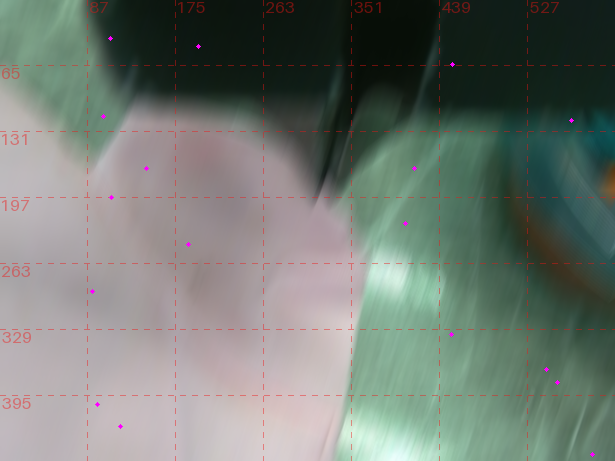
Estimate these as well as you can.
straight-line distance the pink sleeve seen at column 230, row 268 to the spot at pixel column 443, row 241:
11 cm
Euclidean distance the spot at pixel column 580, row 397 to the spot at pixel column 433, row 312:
7 cm
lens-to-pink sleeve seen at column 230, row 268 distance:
19 cm
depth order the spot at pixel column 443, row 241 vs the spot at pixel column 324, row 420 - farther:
The spot at pixel column 443, row 241
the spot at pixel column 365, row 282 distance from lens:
19 cm
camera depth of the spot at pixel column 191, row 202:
20 cm
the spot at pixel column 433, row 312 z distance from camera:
18 cm
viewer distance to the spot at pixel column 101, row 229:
20 cm
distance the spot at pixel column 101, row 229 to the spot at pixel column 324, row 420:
15 cm
